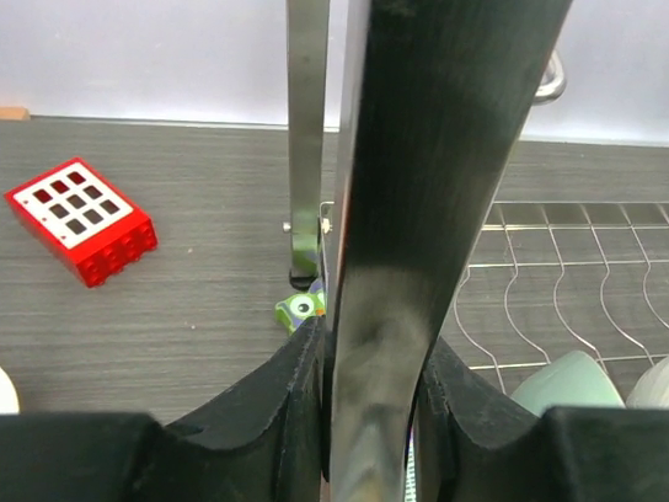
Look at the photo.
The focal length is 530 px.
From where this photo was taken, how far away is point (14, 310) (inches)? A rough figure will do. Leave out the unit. 16
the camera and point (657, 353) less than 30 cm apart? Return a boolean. False
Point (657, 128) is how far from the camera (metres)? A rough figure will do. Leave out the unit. 0.58
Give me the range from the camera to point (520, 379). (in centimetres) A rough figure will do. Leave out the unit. 38
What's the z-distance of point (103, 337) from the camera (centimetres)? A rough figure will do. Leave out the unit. 39
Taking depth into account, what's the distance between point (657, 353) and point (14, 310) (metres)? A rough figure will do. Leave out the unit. 0.49
